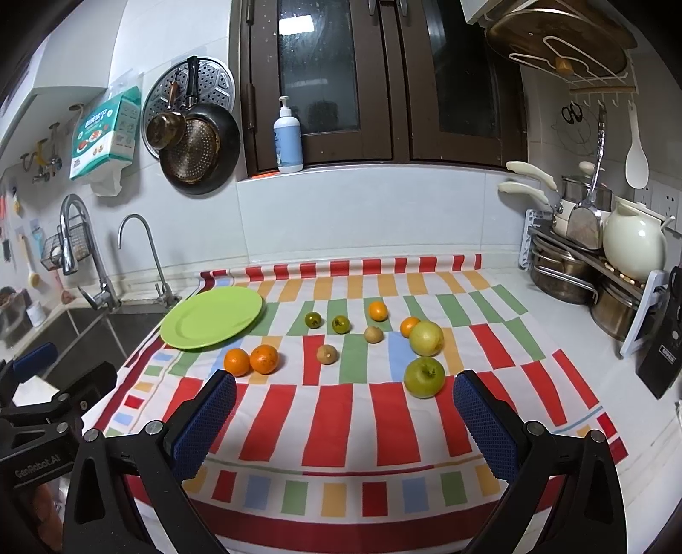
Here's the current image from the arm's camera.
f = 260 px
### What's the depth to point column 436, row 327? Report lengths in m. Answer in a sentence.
Point column 436, row 327 appears at a camera distance of 0.350 meters.

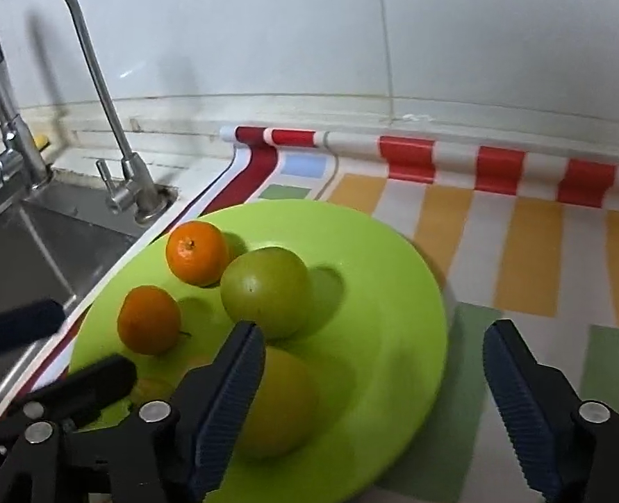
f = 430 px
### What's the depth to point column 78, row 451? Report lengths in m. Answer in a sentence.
Point column 78, row 451 appears at a camera distance of 0.073 meters.

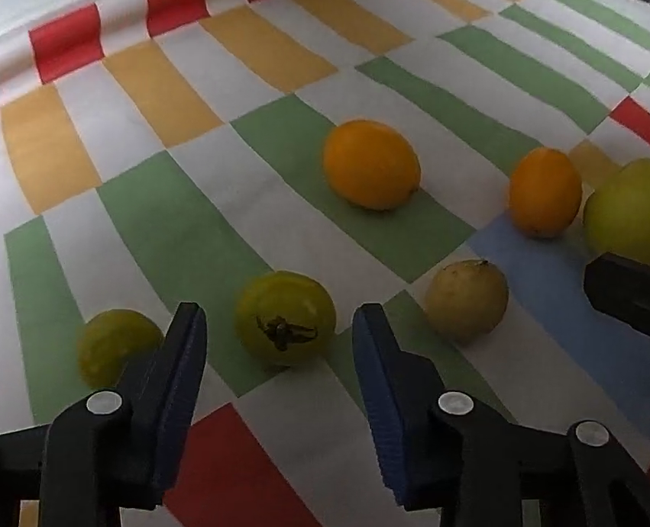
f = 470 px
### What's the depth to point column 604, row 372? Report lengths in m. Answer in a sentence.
Point column 604, row 372 appears at a camera distance of 0.142 meters.

